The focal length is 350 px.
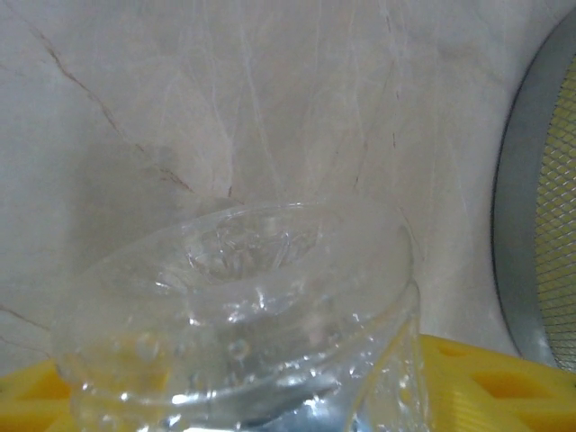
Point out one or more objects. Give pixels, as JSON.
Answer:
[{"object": "clear bottle", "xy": [244, 298]}]

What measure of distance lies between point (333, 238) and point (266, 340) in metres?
0.039

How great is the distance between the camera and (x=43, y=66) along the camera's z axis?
0.264 ft

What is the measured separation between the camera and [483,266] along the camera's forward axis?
0.148 meters

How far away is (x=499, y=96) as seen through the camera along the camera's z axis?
144 millimetres

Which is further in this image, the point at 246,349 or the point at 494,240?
the point at 494,240

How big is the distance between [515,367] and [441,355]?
1.3cm

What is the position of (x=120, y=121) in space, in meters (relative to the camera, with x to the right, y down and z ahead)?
(-0.041, -0.024, 0.088)

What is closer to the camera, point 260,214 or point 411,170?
point 260,214

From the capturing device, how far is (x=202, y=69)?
3.74 inches

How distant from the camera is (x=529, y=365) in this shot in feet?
0.228

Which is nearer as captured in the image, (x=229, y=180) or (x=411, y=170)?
(x=229, y=180)

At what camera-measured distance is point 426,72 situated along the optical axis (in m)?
0.127

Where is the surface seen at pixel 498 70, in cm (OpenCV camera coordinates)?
(8.8, -6.0, 14.2)

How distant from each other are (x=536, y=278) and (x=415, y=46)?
98mm

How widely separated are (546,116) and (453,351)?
11.1cm

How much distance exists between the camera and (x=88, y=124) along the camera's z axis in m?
0.085

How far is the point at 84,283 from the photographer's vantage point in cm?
8.7
